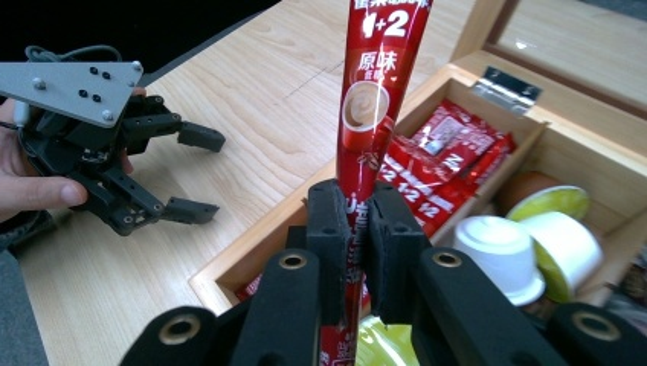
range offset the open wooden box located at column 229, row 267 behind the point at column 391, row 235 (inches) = 4.4
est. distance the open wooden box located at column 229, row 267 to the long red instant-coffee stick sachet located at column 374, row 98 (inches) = 5.5
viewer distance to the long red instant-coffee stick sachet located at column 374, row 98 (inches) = 3.2
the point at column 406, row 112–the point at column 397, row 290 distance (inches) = 6.6
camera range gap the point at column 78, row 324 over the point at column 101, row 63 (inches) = 1.4
